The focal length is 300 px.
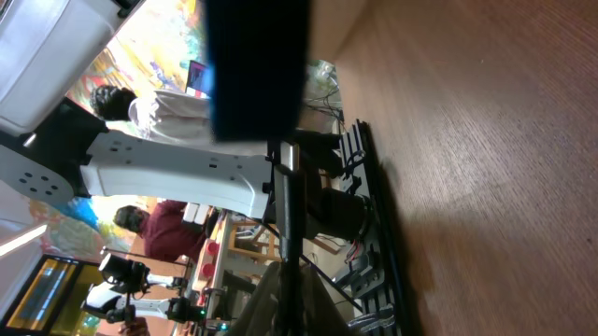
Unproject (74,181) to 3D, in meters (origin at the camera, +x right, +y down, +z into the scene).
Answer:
(-0.228, 0.015, 0.308)

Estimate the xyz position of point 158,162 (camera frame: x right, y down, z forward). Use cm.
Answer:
(-14.9, -0.5, 32.6)

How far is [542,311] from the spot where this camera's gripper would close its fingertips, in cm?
22.6

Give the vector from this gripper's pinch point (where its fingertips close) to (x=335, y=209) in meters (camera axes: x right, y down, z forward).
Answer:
(0.050, 0.019, 0.289)

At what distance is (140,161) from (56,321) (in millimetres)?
5347

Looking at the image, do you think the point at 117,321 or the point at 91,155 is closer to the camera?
the point at 91,155

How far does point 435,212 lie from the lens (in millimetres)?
337

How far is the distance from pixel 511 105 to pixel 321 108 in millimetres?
2396

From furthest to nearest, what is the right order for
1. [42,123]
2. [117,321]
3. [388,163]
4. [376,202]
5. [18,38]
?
[117,321]
[388,163]
[376,202]
[42,123]
[18,38]

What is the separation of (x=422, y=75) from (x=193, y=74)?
2370 mm

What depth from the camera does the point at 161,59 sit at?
2606mm

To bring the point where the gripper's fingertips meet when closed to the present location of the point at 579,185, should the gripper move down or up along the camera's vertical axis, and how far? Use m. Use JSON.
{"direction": "up", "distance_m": 0.022}

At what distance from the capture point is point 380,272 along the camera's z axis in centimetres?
35.0

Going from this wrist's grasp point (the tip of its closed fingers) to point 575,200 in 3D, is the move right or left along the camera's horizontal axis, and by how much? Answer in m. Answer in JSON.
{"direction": "right", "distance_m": 0.203}

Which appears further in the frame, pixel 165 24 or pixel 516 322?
pixel 165 24

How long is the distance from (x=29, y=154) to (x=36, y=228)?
5044 mm

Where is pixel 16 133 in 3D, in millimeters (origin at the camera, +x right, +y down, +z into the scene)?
(-255, -31, 274)

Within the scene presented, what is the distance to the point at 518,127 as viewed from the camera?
275mm

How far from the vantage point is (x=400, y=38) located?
527 mm

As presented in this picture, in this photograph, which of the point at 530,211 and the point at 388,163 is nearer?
the point at 530,211

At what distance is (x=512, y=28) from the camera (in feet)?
1.034

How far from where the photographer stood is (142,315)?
1122mm

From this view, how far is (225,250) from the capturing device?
4.960 feet

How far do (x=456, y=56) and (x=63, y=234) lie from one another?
530.0cm

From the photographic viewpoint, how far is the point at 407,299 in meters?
0.335

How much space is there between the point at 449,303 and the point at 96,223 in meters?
4.759

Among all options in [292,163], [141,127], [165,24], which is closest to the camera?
[292,163]
